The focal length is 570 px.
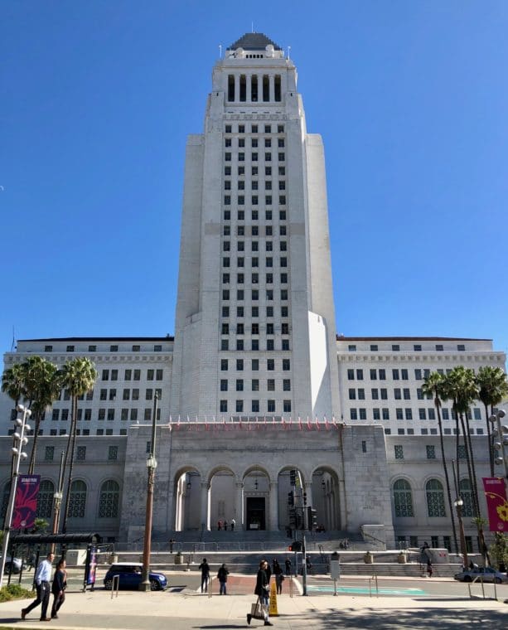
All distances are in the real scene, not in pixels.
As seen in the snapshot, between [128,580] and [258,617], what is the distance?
1306 cm

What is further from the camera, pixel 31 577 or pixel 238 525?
pixel 238 525

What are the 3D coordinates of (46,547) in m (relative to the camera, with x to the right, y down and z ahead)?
(-17.78, 19.95, 48.53)

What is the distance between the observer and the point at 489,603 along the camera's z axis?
85.8 feet

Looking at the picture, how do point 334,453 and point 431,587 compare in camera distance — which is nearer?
point 431,587

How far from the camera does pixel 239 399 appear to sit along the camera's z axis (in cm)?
7756

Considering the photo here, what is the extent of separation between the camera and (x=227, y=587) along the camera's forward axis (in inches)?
1258

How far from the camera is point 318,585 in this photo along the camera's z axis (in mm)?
34062

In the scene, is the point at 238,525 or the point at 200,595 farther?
the point at 238,525

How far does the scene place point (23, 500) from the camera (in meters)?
36.2

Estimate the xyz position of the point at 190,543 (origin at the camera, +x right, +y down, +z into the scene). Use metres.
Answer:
(-5.51, 19.73, 48.88)

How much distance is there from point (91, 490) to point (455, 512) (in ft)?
127

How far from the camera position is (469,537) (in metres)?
59.0

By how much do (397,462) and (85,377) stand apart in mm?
34214

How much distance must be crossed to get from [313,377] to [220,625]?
203ft

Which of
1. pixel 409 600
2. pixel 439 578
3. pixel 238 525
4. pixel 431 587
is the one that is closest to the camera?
pixel 409 600

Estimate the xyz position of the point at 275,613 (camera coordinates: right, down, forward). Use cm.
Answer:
(78, 1085, 2053)

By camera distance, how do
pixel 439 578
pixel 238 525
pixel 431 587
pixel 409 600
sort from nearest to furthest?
pixel 409 600 → pixel 431 587 → pixel 439 578 → pixel 238 525

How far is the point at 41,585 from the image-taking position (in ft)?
59.9

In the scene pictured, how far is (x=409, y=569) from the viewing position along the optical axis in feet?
138

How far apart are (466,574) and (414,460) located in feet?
80.7

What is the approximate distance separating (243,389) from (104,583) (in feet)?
162

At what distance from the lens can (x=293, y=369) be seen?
259 feet
